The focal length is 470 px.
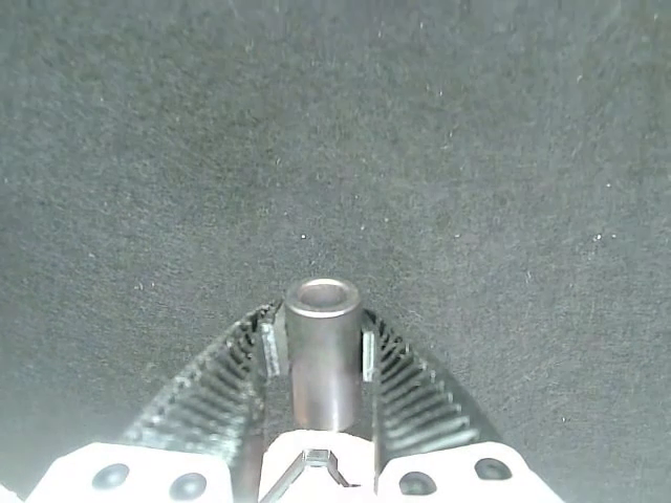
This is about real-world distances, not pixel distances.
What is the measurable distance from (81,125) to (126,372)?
107mm

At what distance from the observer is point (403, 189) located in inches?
6.58

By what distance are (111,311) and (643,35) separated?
0.699ft

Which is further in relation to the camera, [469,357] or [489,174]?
[469,357]

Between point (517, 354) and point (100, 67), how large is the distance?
187mm

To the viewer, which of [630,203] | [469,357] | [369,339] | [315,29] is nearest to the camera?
[369,339]

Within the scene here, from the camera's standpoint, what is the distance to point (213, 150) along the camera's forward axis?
163 millimetres

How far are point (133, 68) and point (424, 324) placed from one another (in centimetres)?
13.9

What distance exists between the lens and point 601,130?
15.7cm

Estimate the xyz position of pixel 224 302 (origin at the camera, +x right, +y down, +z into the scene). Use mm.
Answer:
(-50, 20, 190)

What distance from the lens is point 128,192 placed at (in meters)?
0.170

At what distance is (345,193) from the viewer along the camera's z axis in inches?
6.62

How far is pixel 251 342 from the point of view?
11.0cm

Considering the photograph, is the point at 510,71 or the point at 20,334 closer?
the point at 510,71

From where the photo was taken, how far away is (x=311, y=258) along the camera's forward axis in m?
0.180

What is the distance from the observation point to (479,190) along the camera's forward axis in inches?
6.56

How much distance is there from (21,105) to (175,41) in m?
0.058

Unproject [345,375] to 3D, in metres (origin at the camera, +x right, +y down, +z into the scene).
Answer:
(-0.001, 0.033, 0.124)

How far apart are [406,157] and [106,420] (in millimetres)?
182

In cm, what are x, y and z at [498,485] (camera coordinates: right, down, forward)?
(2.3, 3.6, 7.4)

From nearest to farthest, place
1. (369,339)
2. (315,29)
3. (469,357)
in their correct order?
(369,339) < (315,29) < (469,357)

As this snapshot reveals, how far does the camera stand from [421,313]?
19.0cm
